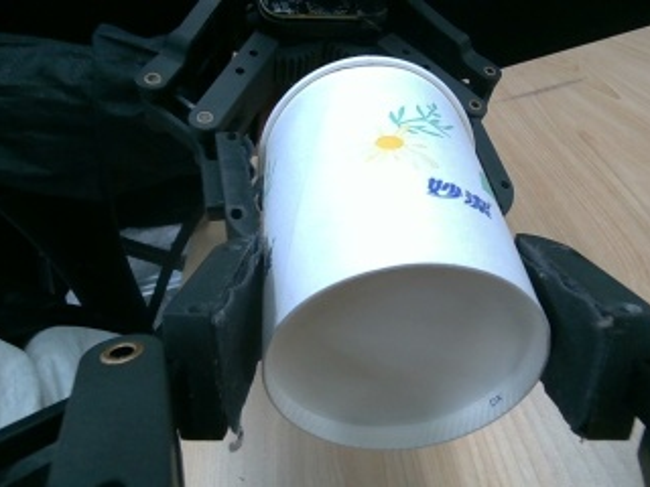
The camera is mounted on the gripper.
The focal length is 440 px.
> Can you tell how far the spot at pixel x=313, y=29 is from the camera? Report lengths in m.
About 0.164m
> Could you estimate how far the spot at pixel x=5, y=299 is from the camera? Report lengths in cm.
About 34.2cm
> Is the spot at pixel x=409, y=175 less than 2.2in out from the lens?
No
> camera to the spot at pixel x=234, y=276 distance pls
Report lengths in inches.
About 3.1in
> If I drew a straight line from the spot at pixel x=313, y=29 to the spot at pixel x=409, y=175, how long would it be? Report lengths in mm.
About 106mm
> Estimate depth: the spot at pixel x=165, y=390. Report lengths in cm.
About 6.2cm
